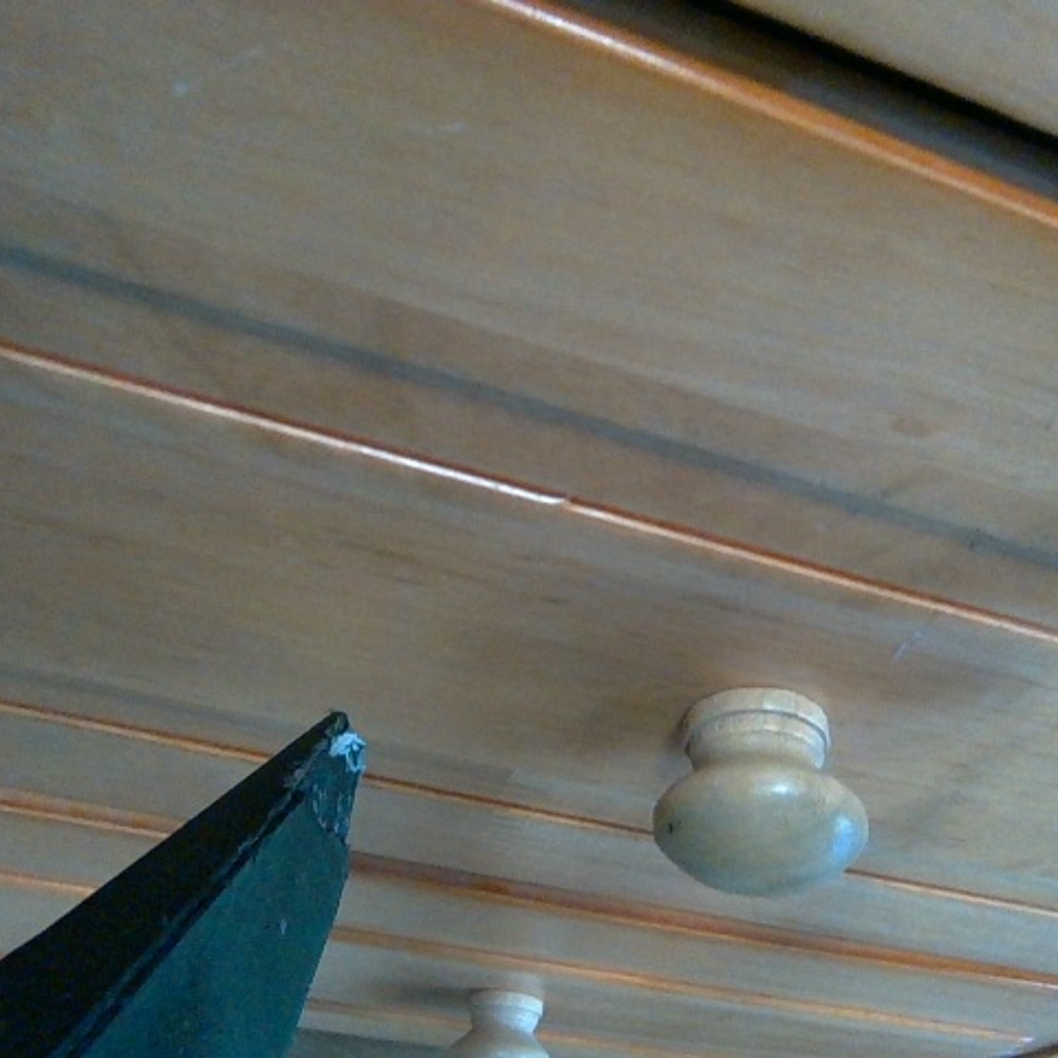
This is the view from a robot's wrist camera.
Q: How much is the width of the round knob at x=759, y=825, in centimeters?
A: 2.1 centimeters
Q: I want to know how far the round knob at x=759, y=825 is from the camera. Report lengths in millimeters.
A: 98 millimeters
